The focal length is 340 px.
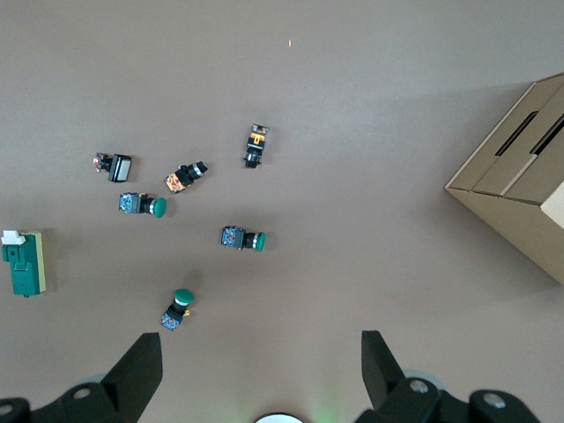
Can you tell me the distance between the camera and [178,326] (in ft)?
2.281

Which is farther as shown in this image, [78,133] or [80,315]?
[80,315]

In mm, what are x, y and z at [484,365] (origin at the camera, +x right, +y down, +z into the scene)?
(411, 313, 693)

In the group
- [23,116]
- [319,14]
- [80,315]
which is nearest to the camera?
[319,14]

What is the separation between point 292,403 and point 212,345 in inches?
8.27

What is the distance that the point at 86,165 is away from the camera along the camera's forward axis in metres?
0.647

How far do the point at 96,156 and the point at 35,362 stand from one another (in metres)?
0.466

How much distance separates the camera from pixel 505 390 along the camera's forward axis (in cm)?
70.1

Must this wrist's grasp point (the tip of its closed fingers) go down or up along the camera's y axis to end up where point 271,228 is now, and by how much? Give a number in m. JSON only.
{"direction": "up", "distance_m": 0.029}

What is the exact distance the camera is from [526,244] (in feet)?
1.892

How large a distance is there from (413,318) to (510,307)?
193mm

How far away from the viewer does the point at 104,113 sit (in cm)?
63.0

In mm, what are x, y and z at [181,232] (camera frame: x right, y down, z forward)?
(-198, 37, 663)

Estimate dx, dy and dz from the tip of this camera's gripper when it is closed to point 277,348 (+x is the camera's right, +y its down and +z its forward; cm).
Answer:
(-0.3, 21.8, 53.3)

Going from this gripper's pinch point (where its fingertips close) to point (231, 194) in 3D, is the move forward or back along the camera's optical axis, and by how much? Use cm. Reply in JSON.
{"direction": "forward", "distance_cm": 48.5}

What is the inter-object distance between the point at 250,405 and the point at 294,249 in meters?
0.355

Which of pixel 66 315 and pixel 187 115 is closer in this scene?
pixel 187 115

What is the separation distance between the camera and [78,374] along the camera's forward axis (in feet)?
2.353

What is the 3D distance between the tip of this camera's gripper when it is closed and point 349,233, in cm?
51.1

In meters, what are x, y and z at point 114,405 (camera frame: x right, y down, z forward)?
(-0.056, 0.063, 0.110)

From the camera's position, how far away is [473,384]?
70.0 cm

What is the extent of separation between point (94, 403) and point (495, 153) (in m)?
0.630

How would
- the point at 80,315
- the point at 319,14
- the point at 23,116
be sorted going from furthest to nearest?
the point at 80,315 → the point at 23,116 → the point at 319,14

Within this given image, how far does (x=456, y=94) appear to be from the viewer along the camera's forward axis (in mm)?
611

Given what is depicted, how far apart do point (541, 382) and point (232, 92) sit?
84.6cm

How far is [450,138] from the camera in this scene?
624mm

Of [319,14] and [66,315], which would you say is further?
[66,315]
